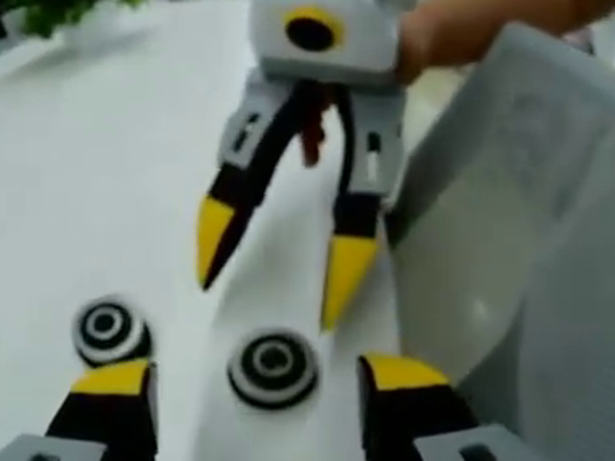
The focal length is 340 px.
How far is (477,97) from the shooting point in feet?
0.754

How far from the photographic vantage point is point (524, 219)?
0.195 metres

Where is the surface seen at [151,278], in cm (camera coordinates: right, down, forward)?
(-9.8, 3.2, 20.1)

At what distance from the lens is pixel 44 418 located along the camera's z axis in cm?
12.0

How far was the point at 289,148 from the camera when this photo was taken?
333mm

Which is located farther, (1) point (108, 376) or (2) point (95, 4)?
(2) point (95, 4)

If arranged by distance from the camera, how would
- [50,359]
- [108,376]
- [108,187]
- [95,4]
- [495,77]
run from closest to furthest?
[108,376] → [50,359] → [495,77] → [108,187] → [95,4]

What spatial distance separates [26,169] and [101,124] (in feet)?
0.365

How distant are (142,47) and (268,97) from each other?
634 mm

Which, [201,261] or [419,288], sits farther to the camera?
[419,288]

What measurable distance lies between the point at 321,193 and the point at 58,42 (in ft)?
3.317

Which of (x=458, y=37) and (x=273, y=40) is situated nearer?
(x=273, y=40)

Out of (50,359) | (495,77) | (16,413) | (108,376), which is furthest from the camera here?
(495,77)

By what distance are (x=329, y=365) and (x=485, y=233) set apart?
0.456 ft

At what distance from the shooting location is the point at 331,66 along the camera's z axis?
0.516 ft

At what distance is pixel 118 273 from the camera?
0.651 ft

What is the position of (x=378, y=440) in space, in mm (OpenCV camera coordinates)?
(20, 55, 76)

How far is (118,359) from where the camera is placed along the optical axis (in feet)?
0.470

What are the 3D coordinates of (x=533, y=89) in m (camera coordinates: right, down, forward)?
(0.165, -0.092, 0.188)

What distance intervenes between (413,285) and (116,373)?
0.222 meters

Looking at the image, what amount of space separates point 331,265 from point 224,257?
59mm

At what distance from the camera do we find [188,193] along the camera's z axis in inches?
10.47

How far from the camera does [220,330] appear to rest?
0.606ft
